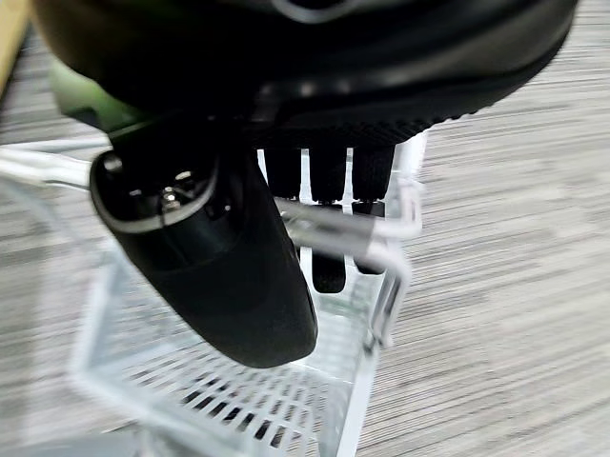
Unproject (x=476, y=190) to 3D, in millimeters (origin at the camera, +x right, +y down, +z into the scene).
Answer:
(508, -141, 850)

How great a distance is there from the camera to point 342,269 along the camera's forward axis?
120 mm

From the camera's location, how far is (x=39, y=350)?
60.9 centimetres

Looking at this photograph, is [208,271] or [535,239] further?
[535,239]

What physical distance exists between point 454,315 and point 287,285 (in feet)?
2.37

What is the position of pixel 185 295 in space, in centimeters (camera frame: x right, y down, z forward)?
(-2.8, 1.4, 6.8)

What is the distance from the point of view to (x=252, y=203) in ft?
0.21

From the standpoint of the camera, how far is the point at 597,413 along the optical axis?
591 mm

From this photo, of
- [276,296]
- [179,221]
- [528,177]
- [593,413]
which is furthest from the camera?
[528,177]

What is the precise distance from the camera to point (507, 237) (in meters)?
0.78

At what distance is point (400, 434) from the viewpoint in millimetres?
573

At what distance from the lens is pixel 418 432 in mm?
574

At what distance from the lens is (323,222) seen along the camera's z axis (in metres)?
0.10

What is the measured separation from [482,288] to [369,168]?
29.70 inches

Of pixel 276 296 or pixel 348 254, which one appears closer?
pixel 276 296

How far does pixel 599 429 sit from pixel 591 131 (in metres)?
0.97

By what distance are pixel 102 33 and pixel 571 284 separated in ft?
3.25

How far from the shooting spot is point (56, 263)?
0.70 metres

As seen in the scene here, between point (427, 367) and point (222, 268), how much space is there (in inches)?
27.19

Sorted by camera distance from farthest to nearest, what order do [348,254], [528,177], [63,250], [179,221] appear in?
[528,177] → [63,250] → [348,254] → [179,221]

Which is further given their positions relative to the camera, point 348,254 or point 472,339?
point 472,339

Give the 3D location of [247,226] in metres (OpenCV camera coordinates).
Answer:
(-0.013, -0.003, 0.065)

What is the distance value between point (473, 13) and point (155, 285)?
0.260 feet
